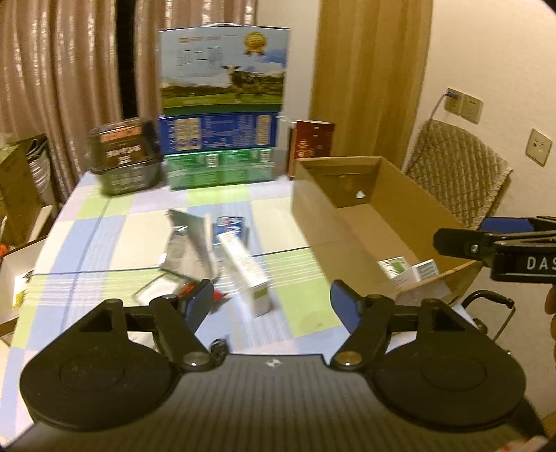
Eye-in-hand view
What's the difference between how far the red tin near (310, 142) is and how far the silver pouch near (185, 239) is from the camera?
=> ~8.1 inches
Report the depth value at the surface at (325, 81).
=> ~28.9 inches
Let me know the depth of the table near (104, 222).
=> ~18.7 inches
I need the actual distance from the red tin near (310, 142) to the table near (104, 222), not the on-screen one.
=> ~19.9 inches
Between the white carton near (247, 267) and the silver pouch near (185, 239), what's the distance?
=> ~4.6 inches
